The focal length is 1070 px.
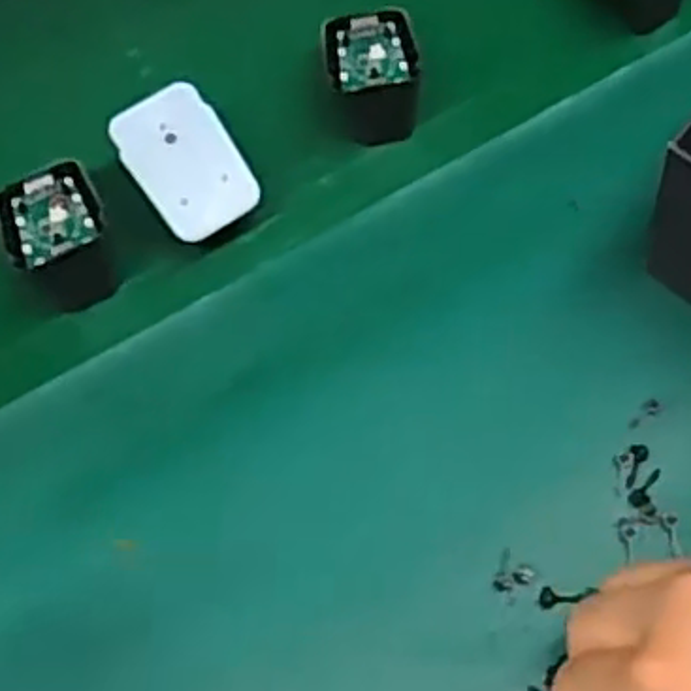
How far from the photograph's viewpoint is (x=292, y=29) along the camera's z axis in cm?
55.2

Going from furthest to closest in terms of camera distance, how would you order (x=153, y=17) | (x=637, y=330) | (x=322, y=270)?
(x=153, y=17), (x=322, y=270), (x=637, y=330)

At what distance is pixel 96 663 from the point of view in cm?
43.1

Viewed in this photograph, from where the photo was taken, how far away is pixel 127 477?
450 millimetres

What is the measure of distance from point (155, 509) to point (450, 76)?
0.819 ft

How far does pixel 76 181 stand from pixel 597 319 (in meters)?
0.242

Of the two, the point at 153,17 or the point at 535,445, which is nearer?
the point at 535,445

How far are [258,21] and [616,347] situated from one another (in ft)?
0.852

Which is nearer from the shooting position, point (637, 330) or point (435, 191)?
point (637, 330)

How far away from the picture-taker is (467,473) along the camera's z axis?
0.444 meters

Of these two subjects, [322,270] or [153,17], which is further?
[153,17]

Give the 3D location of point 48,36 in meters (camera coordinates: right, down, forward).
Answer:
(-0.157, -0.163, 0.565)

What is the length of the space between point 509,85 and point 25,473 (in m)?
0.282

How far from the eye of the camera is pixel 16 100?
0.557 m

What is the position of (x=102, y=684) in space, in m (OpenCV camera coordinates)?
(-0.092, 0.129, 0.429)

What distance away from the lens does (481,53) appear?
20.74 inches

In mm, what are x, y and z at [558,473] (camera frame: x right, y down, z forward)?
(85, 51, 429)

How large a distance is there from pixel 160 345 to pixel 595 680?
0.236 meters

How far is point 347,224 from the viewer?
489mm

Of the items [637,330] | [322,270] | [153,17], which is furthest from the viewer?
[153,17]

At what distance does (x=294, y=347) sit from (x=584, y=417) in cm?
12.8

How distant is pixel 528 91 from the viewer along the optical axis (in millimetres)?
509

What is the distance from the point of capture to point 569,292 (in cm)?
45.1
